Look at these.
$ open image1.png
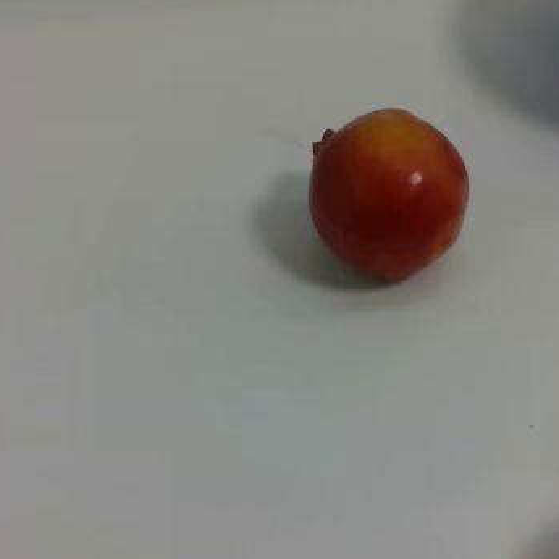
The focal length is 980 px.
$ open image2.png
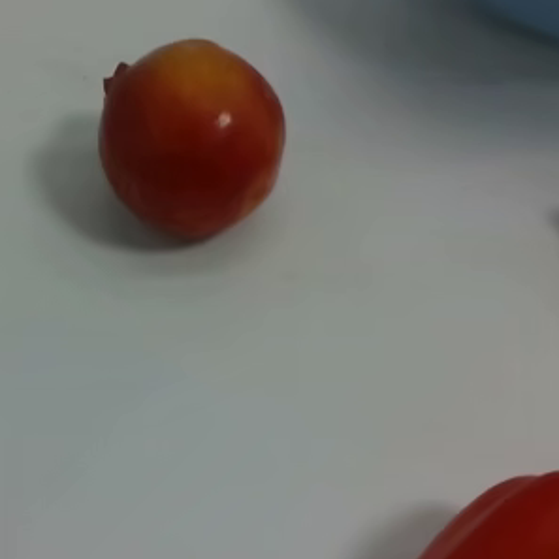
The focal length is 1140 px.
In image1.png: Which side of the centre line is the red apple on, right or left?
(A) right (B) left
A
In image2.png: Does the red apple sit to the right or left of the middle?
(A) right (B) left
B
